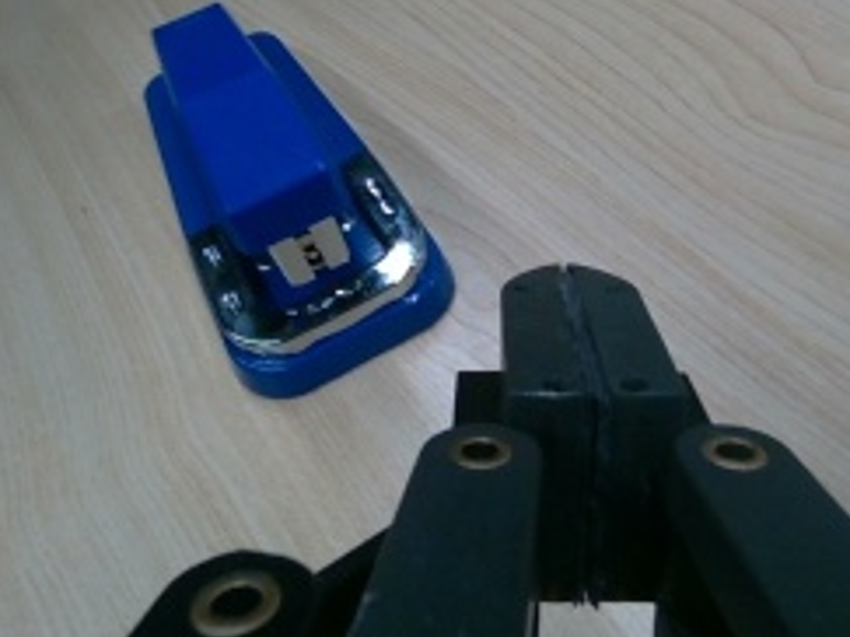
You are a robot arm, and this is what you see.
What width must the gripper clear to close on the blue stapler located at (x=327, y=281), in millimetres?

It's about 52 mm across.

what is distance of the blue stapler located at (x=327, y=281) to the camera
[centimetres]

Approximately 17.6 cm.

